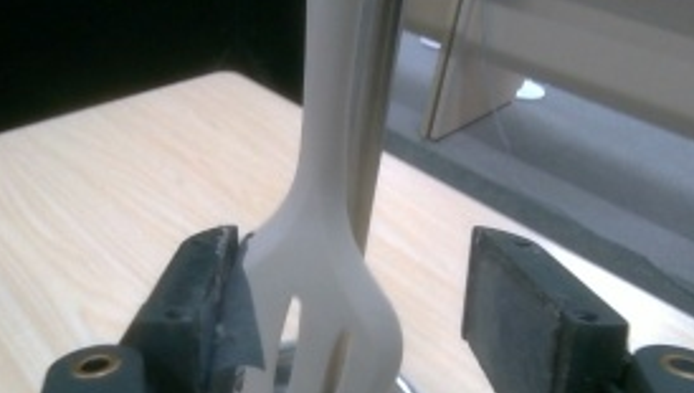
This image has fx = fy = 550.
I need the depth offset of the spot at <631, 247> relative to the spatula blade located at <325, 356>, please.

by 155.3 cm

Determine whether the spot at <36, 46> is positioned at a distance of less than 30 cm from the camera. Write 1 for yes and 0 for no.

0

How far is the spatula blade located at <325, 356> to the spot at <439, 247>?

Best guess: 30.8 cm.

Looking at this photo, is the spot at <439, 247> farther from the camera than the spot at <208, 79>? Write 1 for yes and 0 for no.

0

